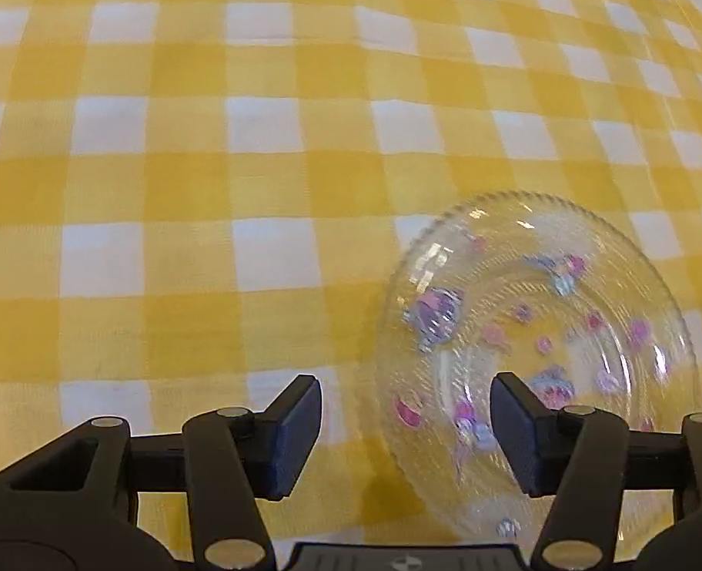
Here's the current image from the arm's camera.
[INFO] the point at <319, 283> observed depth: 211 mm.
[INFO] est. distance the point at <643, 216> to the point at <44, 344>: 282 mm.
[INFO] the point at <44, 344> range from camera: 176 mm.
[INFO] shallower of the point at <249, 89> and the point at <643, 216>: The point at <249, 89>.
